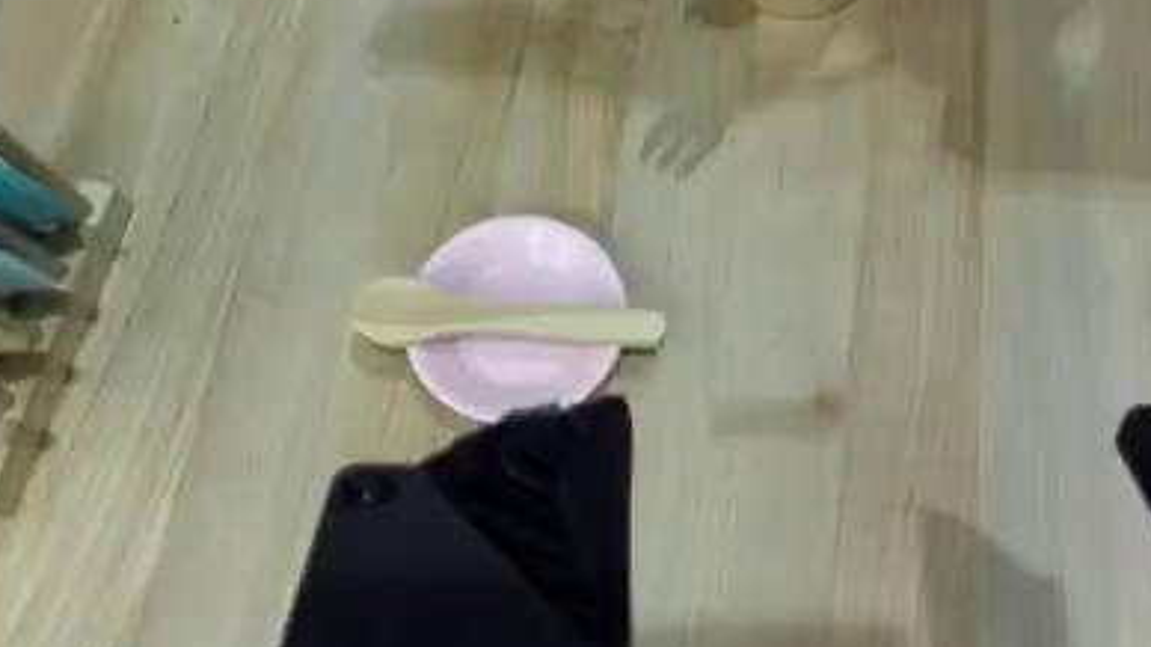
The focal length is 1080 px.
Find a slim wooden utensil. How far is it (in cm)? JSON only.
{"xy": [410, 313], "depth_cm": 37.8}
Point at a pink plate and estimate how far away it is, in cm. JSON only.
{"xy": [520, 256], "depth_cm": 39.5}
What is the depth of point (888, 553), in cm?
35.9
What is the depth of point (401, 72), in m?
0.43
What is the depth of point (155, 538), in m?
0.37
